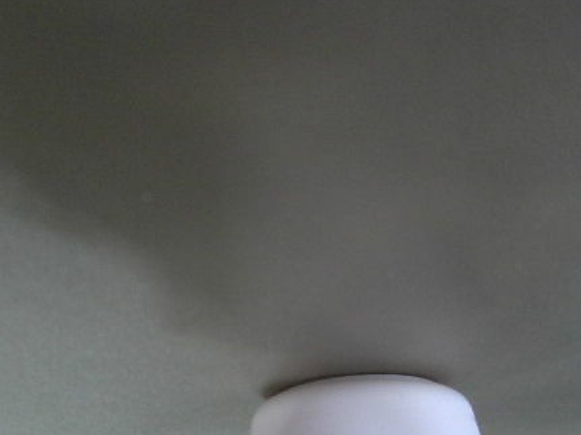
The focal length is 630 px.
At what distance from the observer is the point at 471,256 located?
0.298 ft

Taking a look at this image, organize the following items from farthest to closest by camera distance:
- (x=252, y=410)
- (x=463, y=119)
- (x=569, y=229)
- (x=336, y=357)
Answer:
(x=252, y=410)
(x=336, y=357)
(x=569, y=229)
(x=463, y=119)

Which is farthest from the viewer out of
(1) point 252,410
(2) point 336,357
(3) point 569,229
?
(1) point 252,410

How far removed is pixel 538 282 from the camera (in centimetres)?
10.1

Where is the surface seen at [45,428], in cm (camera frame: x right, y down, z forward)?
(-6.9, 5.9, 17.4)

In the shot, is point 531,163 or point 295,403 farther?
point 295,403

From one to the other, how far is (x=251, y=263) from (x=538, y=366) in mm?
94

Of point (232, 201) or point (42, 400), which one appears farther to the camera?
point (42, 400)

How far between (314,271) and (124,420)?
0.105 meters

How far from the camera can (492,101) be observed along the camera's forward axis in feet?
0.200

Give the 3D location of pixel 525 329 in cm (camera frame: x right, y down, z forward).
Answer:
(4.6, 2.2, 12.2)

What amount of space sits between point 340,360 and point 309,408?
0.013m

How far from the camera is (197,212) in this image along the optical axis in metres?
0.076

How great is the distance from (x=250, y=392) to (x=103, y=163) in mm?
99

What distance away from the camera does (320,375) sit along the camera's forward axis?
142 mm

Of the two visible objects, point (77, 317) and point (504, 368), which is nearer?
point (77, 317)

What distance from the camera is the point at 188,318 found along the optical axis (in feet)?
0.347

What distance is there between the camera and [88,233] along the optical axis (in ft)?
0.257

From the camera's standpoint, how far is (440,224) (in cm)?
8.2

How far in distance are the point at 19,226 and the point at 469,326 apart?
82mm

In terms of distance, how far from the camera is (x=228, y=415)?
6.85 inches

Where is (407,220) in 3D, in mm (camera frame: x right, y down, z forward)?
(15, 0, 81)

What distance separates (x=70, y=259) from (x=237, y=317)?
33 millimetres
